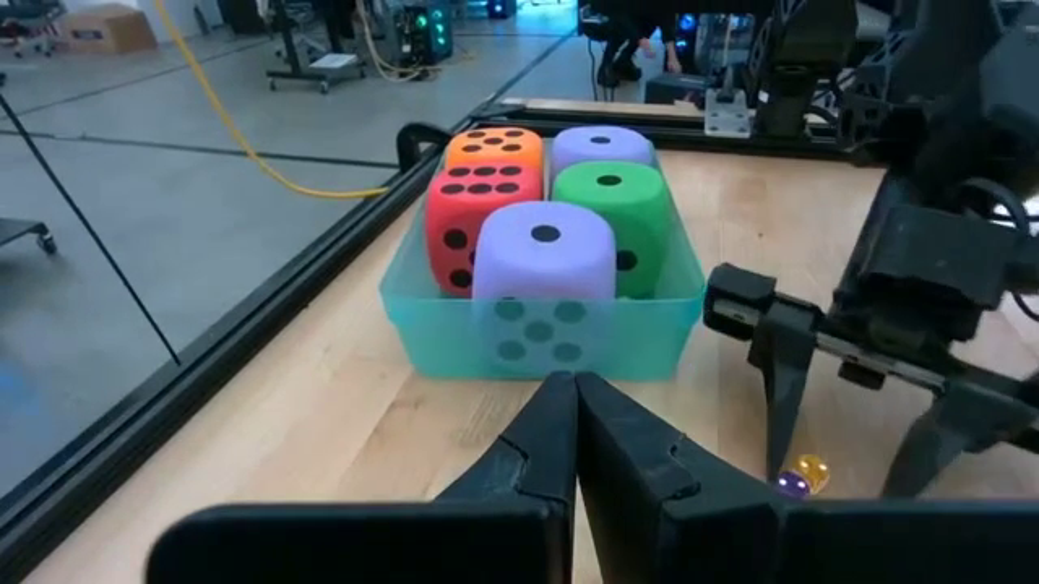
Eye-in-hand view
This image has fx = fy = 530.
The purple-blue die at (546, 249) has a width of 7.5 centimetres.
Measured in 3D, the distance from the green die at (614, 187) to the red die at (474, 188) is 9.4 centimetres.
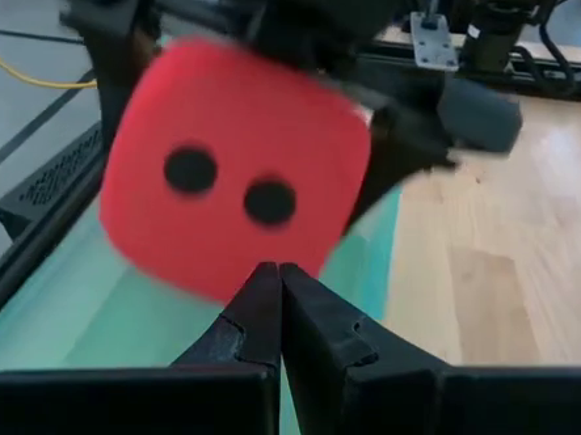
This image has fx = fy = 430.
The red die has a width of 7.7 centimetres.
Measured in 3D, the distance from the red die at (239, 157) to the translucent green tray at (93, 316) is 19.9 centimetres.
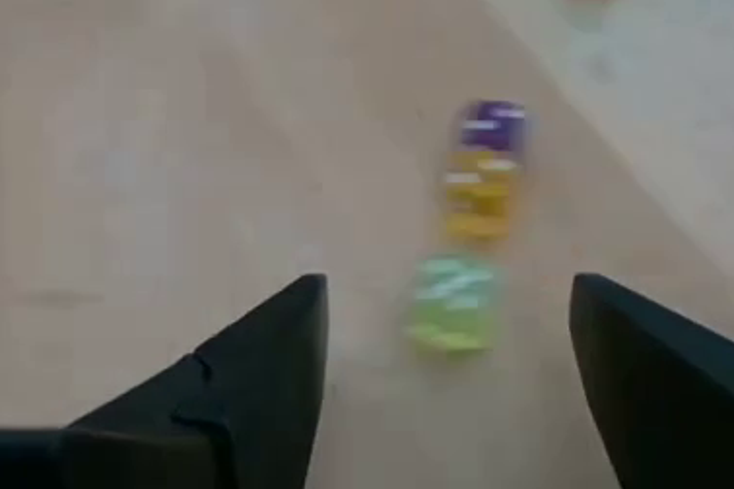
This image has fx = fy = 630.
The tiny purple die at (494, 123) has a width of 1.4 centimetres.
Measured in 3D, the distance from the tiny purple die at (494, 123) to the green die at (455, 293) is 4.3 centimetres.
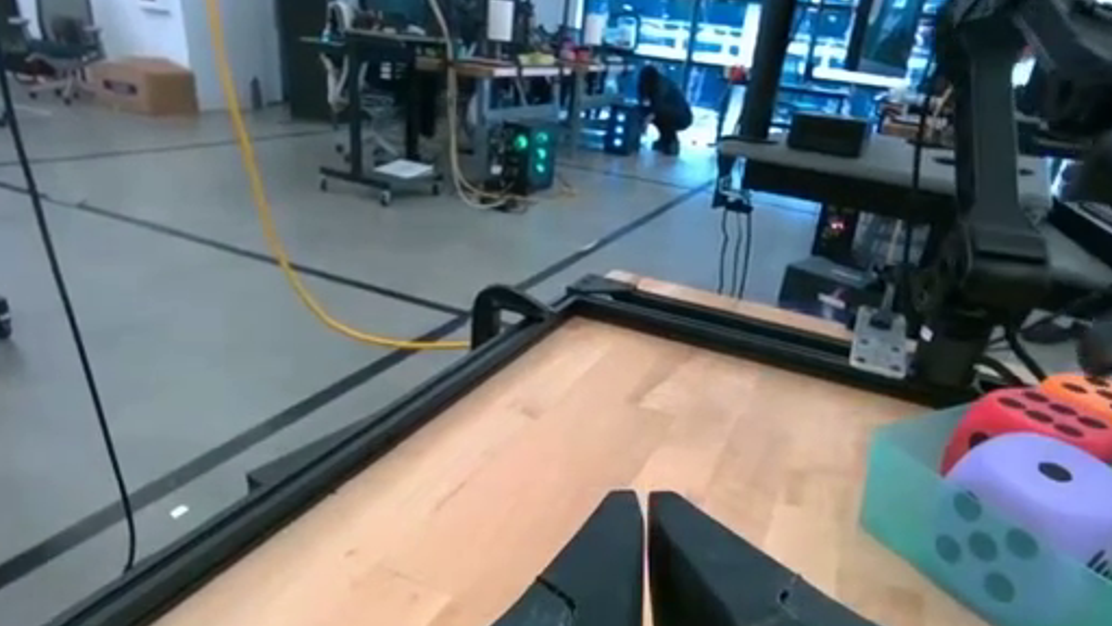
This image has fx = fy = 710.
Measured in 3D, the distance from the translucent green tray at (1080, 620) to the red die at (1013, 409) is 13.5 centimetres.
